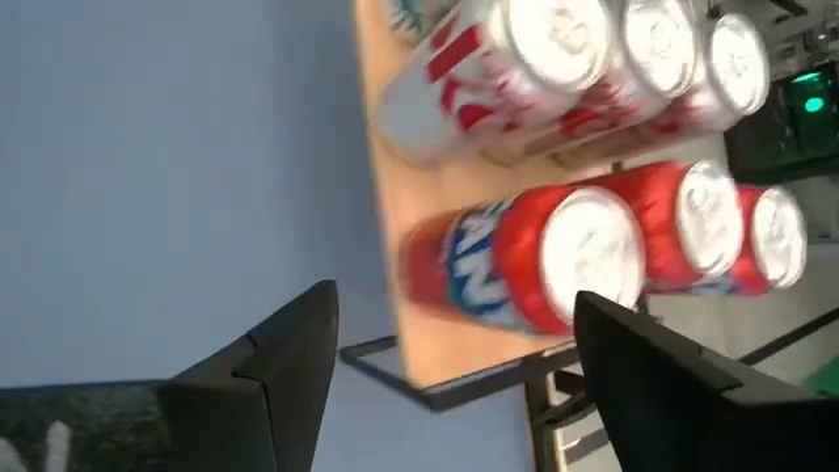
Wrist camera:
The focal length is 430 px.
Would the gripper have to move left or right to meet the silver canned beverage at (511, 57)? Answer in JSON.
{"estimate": "right"}
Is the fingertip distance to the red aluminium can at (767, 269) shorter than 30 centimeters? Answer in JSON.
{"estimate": true}
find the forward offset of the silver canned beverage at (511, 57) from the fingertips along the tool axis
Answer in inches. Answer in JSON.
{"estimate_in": 3.0}
